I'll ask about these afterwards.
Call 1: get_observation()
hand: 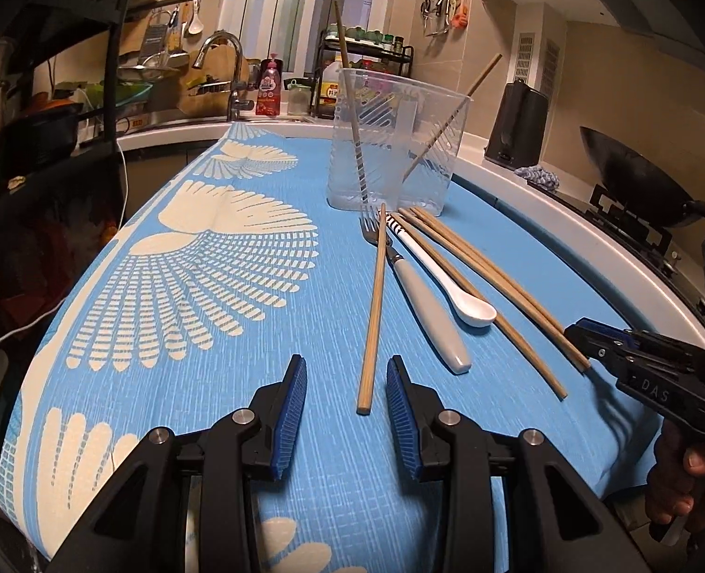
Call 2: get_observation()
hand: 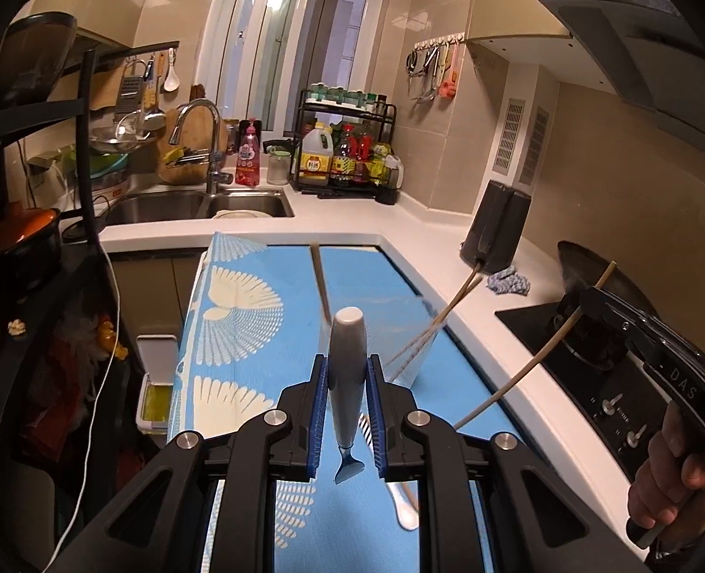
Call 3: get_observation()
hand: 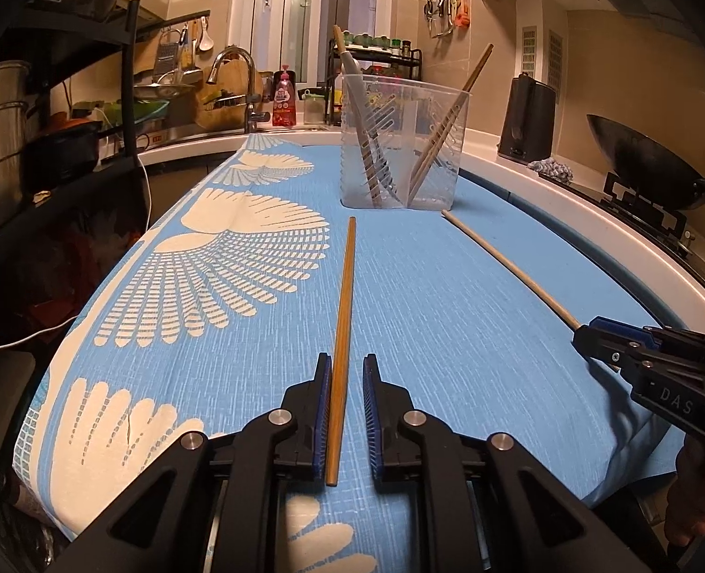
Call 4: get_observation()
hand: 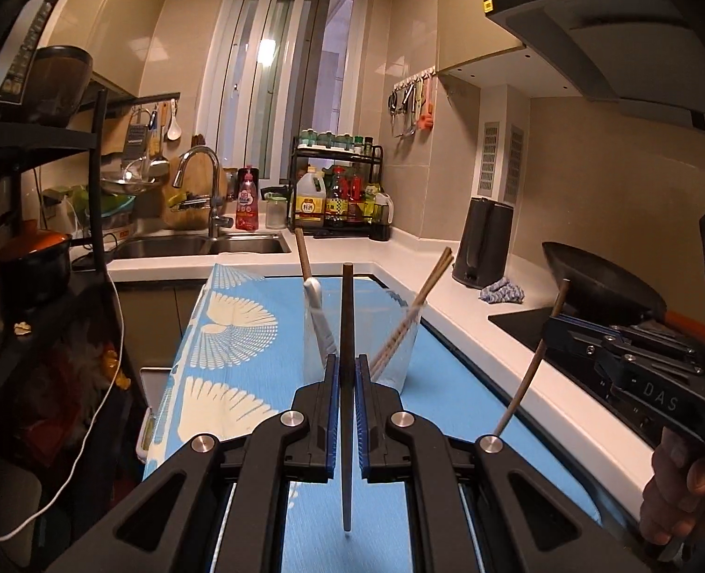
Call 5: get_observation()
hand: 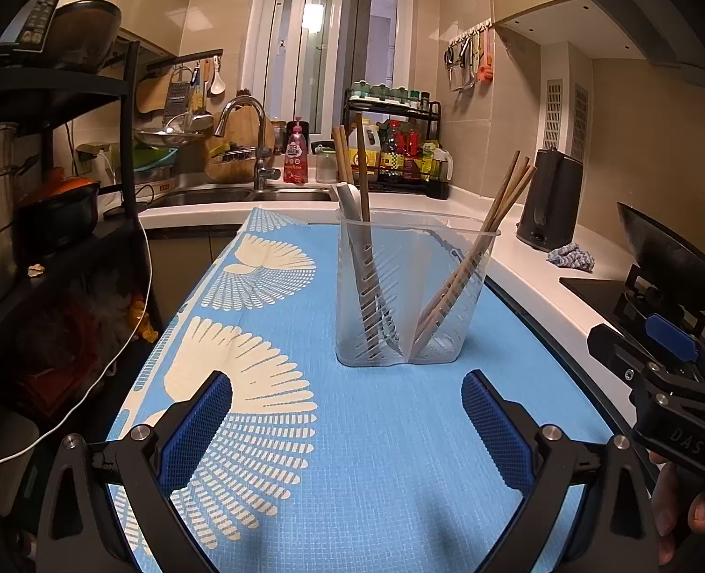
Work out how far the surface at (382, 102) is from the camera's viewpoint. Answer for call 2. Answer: 104.1 cm
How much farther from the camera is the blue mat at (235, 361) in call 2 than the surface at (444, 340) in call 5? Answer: 11.0 cm
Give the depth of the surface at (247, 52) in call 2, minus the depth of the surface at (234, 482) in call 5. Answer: 72.5 cm
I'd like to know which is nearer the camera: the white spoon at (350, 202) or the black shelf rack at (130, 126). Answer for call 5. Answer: the white spoon
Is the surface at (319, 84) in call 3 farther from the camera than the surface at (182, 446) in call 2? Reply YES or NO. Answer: YES
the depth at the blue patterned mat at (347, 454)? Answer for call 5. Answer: 19.9 cm
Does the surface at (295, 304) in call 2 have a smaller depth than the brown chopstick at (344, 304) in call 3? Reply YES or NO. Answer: NO
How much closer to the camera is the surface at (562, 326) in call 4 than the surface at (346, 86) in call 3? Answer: 10.9 cm
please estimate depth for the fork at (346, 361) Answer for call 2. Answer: 10.5 cm
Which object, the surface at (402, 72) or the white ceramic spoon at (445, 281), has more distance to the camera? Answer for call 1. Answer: the surface at (402, 72)
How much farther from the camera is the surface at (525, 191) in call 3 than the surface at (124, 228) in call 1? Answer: 19.7 cm
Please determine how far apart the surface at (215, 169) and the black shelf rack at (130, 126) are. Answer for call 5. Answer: 56.3 cm
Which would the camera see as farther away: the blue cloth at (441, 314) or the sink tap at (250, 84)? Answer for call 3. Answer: the sink tap
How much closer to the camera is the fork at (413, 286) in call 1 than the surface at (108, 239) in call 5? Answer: 29.6 cm
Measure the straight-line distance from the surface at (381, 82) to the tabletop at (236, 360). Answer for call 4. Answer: 141.3 cm
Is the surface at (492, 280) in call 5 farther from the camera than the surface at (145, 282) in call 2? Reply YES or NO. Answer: NO
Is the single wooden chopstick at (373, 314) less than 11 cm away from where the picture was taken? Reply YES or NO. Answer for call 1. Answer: NO
